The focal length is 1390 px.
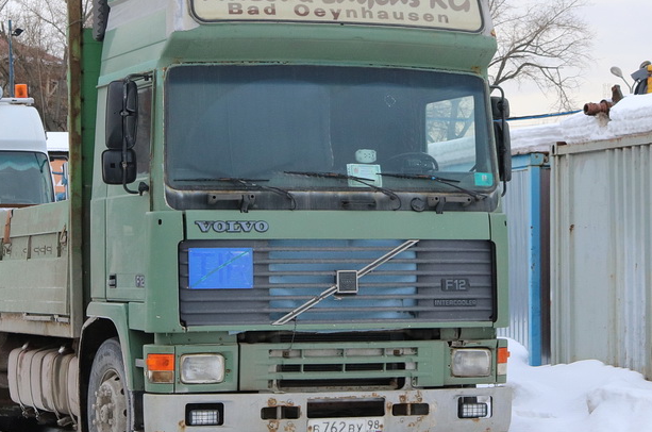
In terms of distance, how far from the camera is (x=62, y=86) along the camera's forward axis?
2043 inches

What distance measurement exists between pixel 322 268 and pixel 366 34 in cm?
149

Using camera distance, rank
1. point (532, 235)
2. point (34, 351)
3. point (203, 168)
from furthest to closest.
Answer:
point (532, 235) → point (34, 351) → point (203, 168)

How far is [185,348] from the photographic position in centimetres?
817

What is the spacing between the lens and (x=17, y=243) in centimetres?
1058

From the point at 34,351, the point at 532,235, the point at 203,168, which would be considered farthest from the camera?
the point at 532,235

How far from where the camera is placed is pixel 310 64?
335 inches

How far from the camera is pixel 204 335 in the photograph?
8.23 m

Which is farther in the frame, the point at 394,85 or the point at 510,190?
the point at 510,190

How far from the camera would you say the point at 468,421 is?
874 centimetres

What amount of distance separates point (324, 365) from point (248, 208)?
1.09m

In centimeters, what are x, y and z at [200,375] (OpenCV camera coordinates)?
(-73, 93, 818)

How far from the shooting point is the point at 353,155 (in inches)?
333

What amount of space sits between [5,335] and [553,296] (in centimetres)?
517

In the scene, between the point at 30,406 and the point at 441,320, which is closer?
the point at 441,320

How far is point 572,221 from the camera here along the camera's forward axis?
13.1 m

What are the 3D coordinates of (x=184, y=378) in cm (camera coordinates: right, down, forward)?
(-82, 94, 815)

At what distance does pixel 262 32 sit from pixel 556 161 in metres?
5.50

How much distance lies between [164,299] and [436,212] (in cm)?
175

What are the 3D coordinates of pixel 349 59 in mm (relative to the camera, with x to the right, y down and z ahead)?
(145, -970, 8610)

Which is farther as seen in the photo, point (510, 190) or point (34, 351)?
point (510, 190)

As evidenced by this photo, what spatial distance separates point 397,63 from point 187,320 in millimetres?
2096

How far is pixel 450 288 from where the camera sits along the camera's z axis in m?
8.63
